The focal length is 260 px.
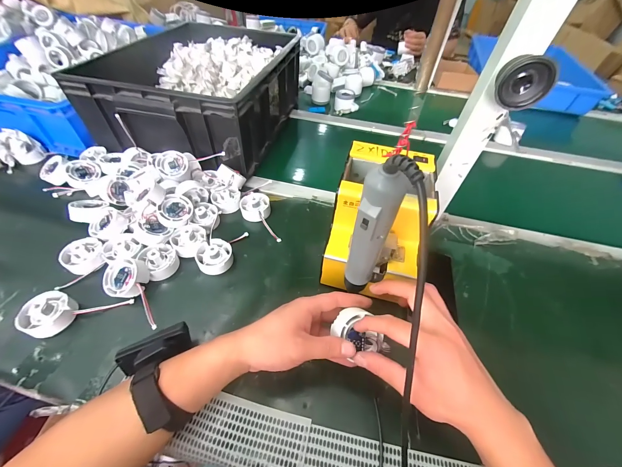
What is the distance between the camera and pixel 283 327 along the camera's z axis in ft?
0.87

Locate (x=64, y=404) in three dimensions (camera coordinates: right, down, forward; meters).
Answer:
(-0.276, 0.192, 0.295)

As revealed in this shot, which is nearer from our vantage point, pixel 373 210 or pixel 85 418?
pixel 373 210

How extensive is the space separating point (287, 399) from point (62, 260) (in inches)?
15.10

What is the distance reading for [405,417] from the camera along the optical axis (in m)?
0.30

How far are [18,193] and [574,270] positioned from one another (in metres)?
1.12

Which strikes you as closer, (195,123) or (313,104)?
(195,123)

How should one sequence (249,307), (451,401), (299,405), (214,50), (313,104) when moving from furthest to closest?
(313,104)
(214,50)
(249,307)
(299,405)
(451,401)

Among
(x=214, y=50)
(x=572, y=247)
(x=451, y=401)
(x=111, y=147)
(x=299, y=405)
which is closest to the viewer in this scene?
(x=451, y=401)

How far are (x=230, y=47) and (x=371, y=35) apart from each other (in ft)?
3.66

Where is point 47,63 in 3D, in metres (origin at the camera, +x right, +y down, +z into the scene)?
(-0.661, -0.427, 0.660)

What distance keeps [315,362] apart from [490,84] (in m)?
0.40

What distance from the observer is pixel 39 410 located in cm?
28.0

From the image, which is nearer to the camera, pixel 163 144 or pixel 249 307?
pixel 249 307

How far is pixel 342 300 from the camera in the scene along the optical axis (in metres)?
0.30

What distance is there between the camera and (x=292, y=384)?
31.6 cm

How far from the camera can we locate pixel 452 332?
24.3 centimetres

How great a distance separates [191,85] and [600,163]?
3.521 ft

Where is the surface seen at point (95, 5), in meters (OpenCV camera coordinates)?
(-0.779, -0.825, 0.951)

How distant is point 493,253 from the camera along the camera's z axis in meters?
0.47

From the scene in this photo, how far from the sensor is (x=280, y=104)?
0.70m

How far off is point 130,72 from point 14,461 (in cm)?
70.3

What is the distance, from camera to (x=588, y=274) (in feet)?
1.44
